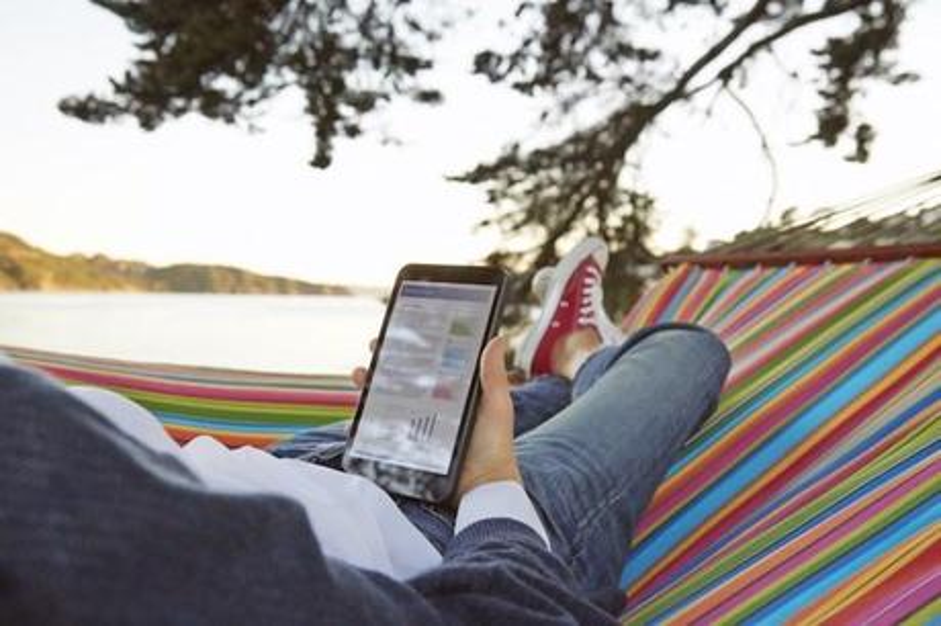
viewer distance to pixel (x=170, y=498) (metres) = 0.97
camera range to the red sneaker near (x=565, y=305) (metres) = 2.40
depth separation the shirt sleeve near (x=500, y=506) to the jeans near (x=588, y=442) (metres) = 0.25
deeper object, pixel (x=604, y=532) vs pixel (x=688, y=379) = pixel (x=688, y=379)
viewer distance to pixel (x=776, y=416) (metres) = 1.95
